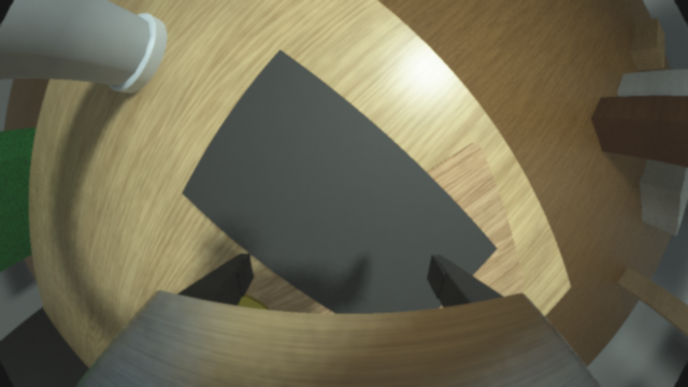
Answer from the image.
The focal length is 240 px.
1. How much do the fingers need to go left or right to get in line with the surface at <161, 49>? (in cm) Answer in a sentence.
With respect to the gripper tips, the lateral displacement of the surface at <161, 49> is 18.2 cm to the left.
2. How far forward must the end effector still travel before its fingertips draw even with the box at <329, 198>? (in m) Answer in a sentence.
The approach-axis offset between the TCP and the box at <329, 198> is 0.064 m.
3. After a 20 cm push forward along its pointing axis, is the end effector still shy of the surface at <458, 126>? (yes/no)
No
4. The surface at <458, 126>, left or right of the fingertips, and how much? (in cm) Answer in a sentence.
The sideways correction needed to align the end effector with the surface at <458, 126> is 10.2 cm to the right.
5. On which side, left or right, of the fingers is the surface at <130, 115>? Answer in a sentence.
Relative to the gripper, the surface at <130, 115> is on the left.
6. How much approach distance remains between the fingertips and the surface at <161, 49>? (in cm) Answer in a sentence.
Only counting the approach direction, the surface at <161, 49> is forward of the fingertip plane by 9.8 cm.
